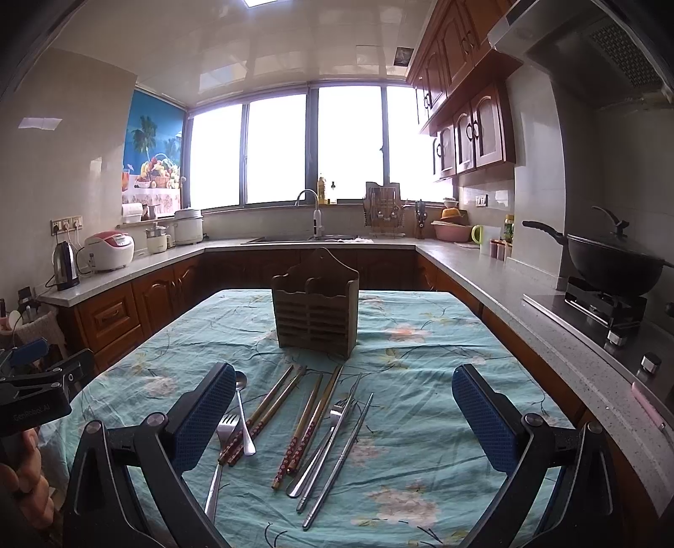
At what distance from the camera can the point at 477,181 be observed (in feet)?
5.120

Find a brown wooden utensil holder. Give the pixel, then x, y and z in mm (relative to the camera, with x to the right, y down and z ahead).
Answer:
[315, 315], at (-45, 45, 434)

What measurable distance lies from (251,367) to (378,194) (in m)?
1.671

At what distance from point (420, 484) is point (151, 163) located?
249.8 centimetres

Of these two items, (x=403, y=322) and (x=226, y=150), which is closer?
(x=403, y=322)

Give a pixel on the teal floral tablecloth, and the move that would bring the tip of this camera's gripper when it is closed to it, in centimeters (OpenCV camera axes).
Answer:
[421,422], offset (9.8, 13.0, 15.3)

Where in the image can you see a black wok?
[611, 261]

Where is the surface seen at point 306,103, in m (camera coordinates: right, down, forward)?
(-0.318, -1.662, 1.887)

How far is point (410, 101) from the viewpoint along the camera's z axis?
187.0 cm

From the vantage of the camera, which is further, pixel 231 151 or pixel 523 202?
pixel 231 151

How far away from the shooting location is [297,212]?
6.707 feet

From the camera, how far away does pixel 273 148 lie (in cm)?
203.1

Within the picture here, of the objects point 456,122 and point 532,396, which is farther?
point 456,122

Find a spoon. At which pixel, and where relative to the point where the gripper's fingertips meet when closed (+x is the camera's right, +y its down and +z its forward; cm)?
(248, 444), offset (-10.7, 14.0, 11.3)

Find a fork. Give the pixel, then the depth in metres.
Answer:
[221,447], 0.233 metres

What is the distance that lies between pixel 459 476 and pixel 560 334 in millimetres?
352

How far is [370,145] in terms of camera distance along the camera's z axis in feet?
6.535

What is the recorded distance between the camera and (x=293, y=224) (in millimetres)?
2067

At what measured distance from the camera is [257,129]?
6.503 ft

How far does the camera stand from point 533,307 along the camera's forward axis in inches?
19.36

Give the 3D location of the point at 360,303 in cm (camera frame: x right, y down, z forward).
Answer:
(4.7, 3.9, 67.5)

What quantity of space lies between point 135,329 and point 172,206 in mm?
1469
